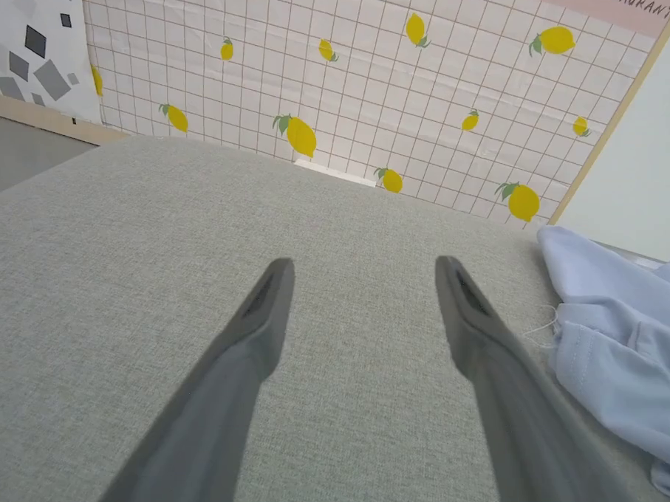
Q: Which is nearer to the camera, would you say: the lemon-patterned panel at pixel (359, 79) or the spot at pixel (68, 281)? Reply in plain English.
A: The spot at pixel (68, 281) is nearer.
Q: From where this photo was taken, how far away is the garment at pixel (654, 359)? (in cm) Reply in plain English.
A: Depth: 23.3 centimetres.
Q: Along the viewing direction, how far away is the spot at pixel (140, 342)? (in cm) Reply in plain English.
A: Its depth is about 21.1 centimetres.
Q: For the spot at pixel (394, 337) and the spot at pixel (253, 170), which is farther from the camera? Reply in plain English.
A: The spot at pixel (253, 170) sits farther back.
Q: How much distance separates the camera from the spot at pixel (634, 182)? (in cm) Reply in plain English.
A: Roughly 96.2 centimetres.
